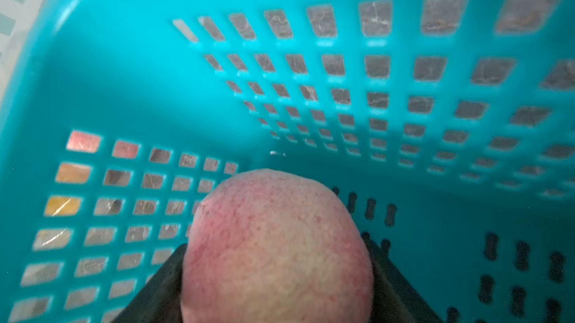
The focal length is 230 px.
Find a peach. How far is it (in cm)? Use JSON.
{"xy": [277, 282], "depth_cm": 7.0}
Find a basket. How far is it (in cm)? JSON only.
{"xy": [395, 66], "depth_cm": 7.0}
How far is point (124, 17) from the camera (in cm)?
8.8
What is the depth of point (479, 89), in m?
0.067
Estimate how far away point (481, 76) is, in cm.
6.4
